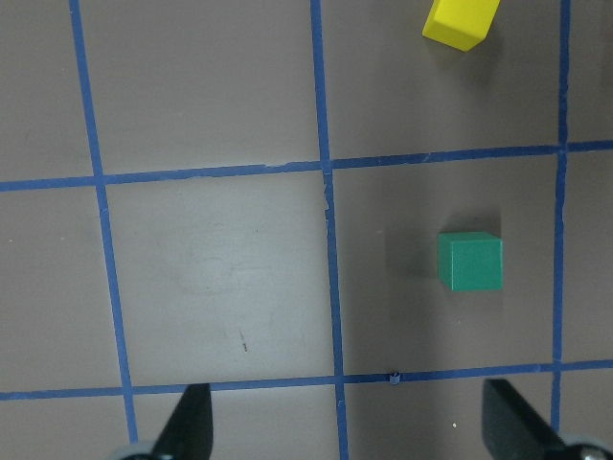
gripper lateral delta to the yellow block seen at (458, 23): Right 0.119 metres.
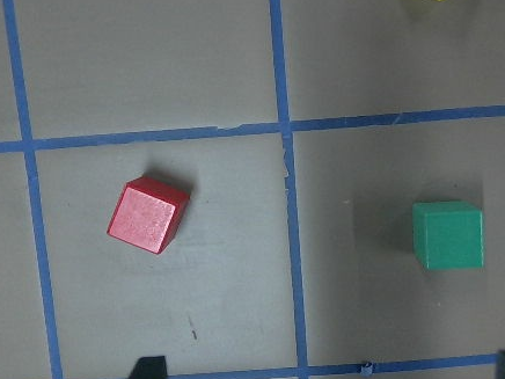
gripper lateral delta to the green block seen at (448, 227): Right 0.126 metres.
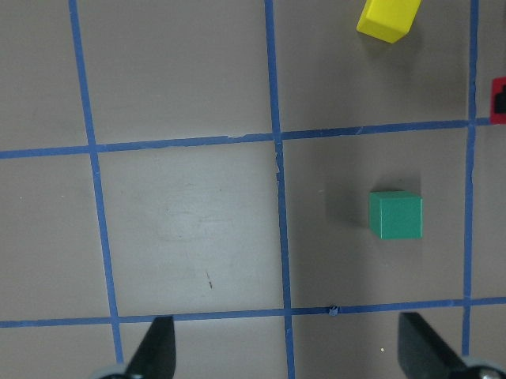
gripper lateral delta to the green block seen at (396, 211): Right 0.153 metres.
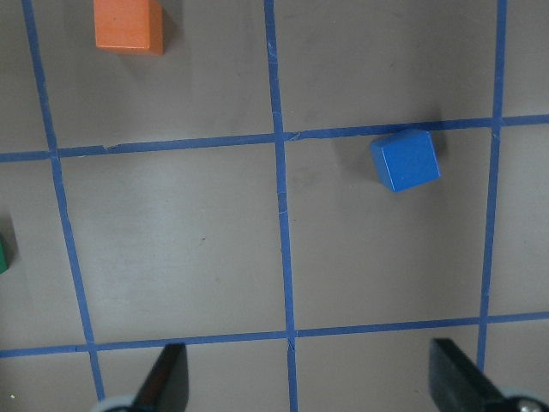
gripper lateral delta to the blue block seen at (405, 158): Right 0.113 metres.
